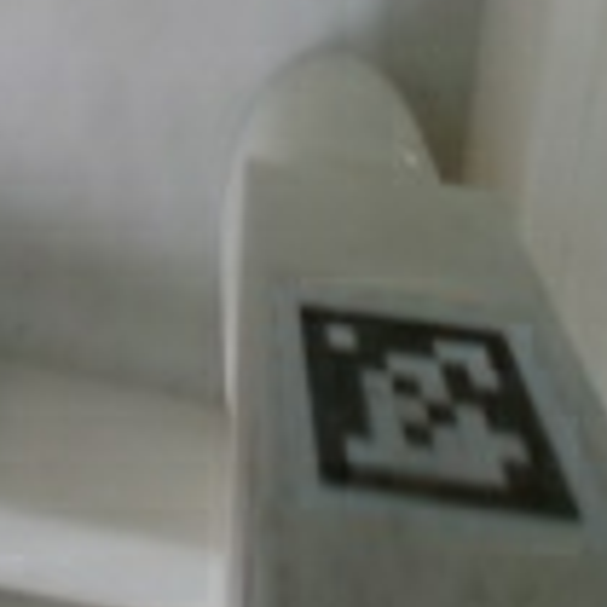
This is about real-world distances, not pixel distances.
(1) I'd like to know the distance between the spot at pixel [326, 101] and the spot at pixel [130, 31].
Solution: 30 mm
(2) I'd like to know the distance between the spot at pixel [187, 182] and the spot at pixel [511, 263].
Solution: 56 mm
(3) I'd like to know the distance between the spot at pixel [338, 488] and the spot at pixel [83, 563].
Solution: 64 mm
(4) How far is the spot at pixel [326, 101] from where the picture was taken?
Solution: 133 mm
